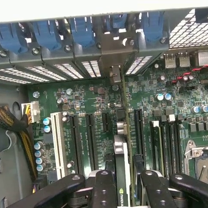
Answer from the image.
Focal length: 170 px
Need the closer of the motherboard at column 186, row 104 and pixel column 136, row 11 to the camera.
pixel column 136, row 11
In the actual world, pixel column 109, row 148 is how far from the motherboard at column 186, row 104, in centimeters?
Roughly 11.5 cm.
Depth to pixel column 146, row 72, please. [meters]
The camera is 0.217 m from pixel column 146, row 72.
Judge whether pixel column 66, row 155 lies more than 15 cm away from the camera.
yes
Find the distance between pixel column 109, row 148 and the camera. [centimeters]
I'd estimate 22.1 cm.
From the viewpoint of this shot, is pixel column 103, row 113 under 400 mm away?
yes
